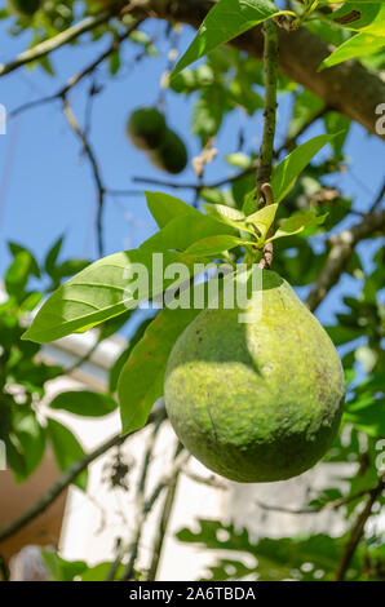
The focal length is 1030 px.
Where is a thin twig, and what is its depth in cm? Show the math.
Pixel: (269, 128)
Edges: (264, 267), (271, 20)
Size in the image = √((271 − 264)² + (267 − 20)²) = 247 px
Real size ≈ 15.4 cm
Depth = focal length × real size / size in the image = 1030 × 15.4 / 247 = 64.2 cm
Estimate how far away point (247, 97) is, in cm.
134.2
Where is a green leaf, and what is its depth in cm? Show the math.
Pixel: (98, 295)
Edges: (23, 335), (180, 253)
Size in the image = √((180 − 23)² + (335 − 253)²) = 177 px
Real size ≈ 10.8 cm
Depth = focal length × real size / size in the image = 1030 × 10.8 / 177 = 62.8 cm
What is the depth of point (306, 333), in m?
0.626
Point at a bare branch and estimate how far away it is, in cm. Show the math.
Pixel: (93, 171)
Edges: (65, 97), (102, 256)
Size in the image = √((102 − 65)² + (256 − 97)²) = 163 px
Real size ≈ 19.0 cm
Depth = focal length × real size / size in the image = 1030 × 19.0 / 163 = 120.1 cm
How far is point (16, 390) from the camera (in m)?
1.119
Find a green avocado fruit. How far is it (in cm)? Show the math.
Pixel: (255, 386)
Edges: (244, 482), (270, 273)
Size in the image = √((270 − 244)² + (482 − 273)²) = 211 px
Real size ≈ 12.6 cm
Depth = focal length × real size / size in the image = 1030 × 12.6 / 211 = 61.5 cm
